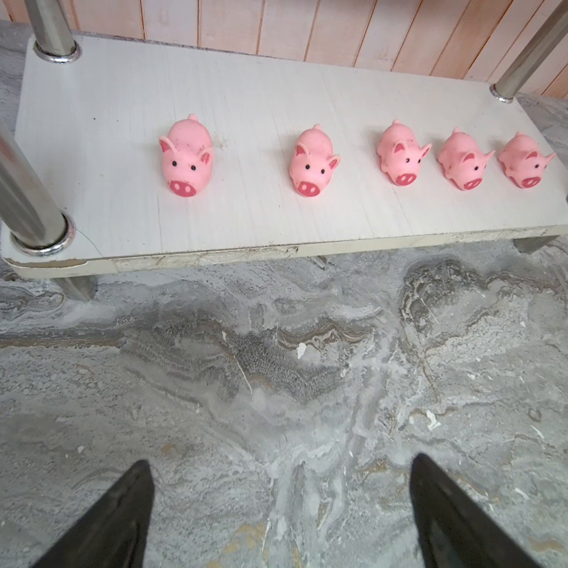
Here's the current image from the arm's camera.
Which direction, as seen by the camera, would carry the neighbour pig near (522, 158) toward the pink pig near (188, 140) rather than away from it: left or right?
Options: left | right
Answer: left
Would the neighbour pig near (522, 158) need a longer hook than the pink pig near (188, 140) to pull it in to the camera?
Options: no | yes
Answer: yes
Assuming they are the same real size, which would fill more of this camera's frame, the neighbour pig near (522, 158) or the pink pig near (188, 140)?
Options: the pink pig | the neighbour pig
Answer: the pink pig
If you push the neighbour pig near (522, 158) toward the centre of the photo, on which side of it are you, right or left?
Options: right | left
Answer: right
